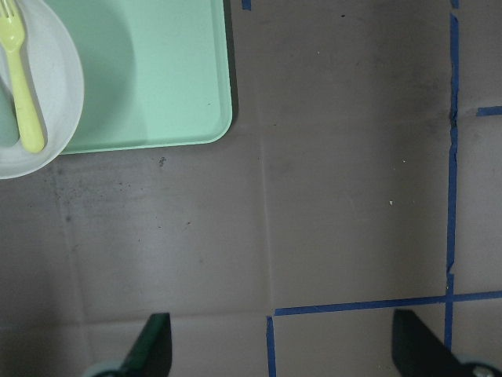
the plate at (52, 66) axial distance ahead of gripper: 263 millimetres
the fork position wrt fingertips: 264 millimetres to the left / 196 millimetres up / 236 millimetres forward
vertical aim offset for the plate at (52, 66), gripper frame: 169 millimetres up
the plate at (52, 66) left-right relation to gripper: left
